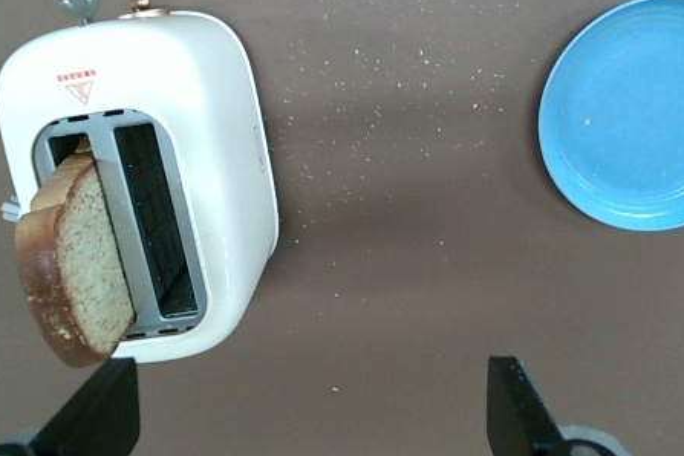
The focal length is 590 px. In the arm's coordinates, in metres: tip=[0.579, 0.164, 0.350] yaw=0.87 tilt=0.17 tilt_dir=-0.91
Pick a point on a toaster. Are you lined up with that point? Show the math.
Toaster: pixel (152, 84)
Going straight down, the gripper lands at: (355, 111)
Gap right in the image ~ -0.112 m
Gap up in the image ~ 0.051 m
Image right, in the arm's axes = (cos(yaw), sin(yaw)) = (cos(0.87), sin(0.87)) = (0.645, 0.764)
Image up, in the arm's axes = (-sin(yaw), cos(yaw)) = (-0.764, 0.645)
Move = gap right * image right + gap up * image up = -0.112 * (0.645, 0.764) + 0.051 * (-0.764, 0.645) = (-0.111, -0.053) m
Goal = tip + move = (0.579, 0.164) + (-0.111, -0.053) = (0.468, 0.111) m
Distance to move = sqrt((-0.111)**2 + (-0.053)**2) = 0.123 m
Lined up (within 0.02 m)? 0.123 >= 0.02, so no
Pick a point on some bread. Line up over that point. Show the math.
Bread: pixel (69, 268)
Going straight down, the gripper lands at: (355, 111)
Gap right in the image ~ -0.144 m
Gap up in the image ~ -0.036 m
Image right, in the arm's axes = (cos(yaw), sin(yaw)) = (cos(0.87), sin(0.87)) = (0.645, 0.764)
Image up, in the arm's axes = (-sin(yaw), cos(yaw)) = (-0.764, 0.645)
Move = gap right * image right + gap up * image up = -0.144 * (0.645, 0.764) + (-0.036) * (-0.764, 0.645) = (-0.065, -0.133) m
Goal = tip + move = (0.579, 0.164) + (-0.065, -0.133) = (0.514, 0.031) m
Distance to move = sqrt((-0.065)**2 + (-0.133)**2) = 0.148 m
Lined up before the move (within 0.02 m)? 0.148 >= 0.02, so no
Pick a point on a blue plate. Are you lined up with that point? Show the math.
Blue plate: pixel (661, 112)
Going straight down, the gripper lands at: (355, 111)
Gap right in the image ~ 0.259 m
Gap up in the image ~ -0.003 m
Image right, in the arm's axes = (cos(yaw), sin(yaw)) = (cos(0.87), sin(0.87)) = (0.645, 0.764)
Image up, in the arm's axes = (-sin(yaw), cos(yaw)) = (-0.764, 0.645)
Move = gap right * image right + gap up * image up = 0.259 * (0.645, 0.764) + (-0.003) * (-0.764, 0.645) = (0.169, 0.196) m
Goal = tip + move = (0.579, 0.164) + (0.169, 0.196) = (0.748, 0.360) m
Distance to move = sqrt(0.169**2 + 0.196**2) = 0.259 m
Lined up (within 0.02 m)? 0.259 >= 0.02, so no
